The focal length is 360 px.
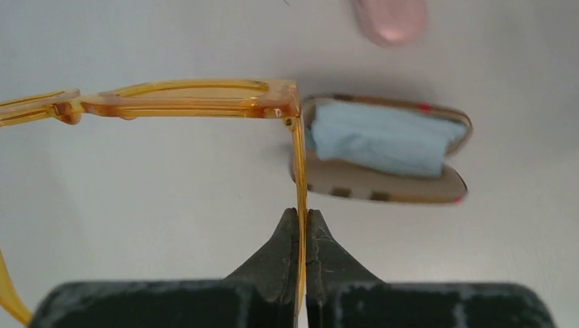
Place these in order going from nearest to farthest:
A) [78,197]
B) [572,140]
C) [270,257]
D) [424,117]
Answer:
1. [270,257]
2. [424,117]
3. [78,197]
4. [572,140]

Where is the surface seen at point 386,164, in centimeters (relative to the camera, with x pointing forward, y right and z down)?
(33.2, 9.2, 0.1)

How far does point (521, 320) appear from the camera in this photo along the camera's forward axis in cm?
3.0

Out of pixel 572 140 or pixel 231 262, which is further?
pixel 572 140

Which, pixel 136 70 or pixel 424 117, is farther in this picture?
pixel 136 70

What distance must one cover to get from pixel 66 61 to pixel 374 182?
0.968ft

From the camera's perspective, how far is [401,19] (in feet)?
1.056

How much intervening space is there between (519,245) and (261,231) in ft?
0.875

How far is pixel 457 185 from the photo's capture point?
31.7 centimetres

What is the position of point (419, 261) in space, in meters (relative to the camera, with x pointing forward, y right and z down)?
(0.343, 0.130, 0.097)

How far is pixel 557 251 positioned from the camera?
354mm

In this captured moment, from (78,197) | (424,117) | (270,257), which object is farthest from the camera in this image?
(78,197)

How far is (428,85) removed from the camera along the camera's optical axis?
35.3cm

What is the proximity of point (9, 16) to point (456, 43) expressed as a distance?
0.419 meters

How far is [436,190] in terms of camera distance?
0.307m

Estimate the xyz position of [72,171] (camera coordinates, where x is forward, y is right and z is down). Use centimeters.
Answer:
(32.4, -19.2, 0.7)

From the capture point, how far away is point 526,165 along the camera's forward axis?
0.356 m

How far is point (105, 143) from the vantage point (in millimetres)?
328

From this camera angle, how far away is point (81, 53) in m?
0.331

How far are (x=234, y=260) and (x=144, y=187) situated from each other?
0.106 meters

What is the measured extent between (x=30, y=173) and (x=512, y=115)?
46.6 centimetres

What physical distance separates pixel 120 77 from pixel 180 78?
0.053m

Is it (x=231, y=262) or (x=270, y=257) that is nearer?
(x=270, y=257)
